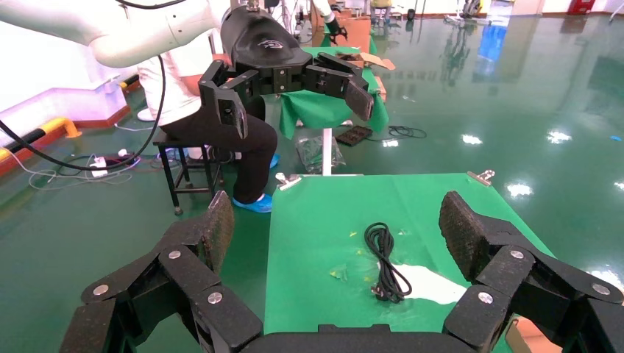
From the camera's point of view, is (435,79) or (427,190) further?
(435,79)

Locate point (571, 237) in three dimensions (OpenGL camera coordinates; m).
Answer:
(1.246, -0.277, -1.538)

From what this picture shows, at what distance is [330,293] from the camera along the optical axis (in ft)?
1.935

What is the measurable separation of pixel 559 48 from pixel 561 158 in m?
3.276

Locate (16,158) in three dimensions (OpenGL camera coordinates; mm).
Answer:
(-2100, 153, -2243)

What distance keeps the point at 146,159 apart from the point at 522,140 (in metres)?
2.750

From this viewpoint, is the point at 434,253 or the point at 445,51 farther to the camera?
the point at 445,51

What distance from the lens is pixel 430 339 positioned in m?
0.066

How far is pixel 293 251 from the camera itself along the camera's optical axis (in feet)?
2.222

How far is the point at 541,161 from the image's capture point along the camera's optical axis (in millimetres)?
2093

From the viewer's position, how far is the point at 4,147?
7.014 ft

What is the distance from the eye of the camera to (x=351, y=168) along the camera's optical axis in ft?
6.876

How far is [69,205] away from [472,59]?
4.369m

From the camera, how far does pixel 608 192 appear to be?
1819mm

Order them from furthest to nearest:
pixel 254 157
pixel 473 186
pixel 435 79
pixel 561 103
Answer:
pixel 435 79 → pixel 561 103 → pixel 254 157 → pixel 473 186

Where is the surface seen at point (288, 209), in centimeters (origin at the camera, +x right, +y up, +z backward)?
(-6.2, -7.3, -78.7)

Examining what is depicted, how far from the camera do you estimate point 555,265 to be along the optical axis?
9.4 centimetres

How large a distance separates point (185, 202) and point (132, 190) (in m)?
0.396

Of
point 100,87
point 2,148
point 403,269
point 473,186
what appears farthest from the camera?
point 100,87

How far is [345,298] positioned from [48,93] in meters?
2.894

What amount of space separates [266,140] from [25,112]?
2.073 meters

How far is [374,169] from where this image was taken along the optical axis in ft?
6.816

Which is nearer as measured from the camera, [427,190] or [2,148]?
[427,190]
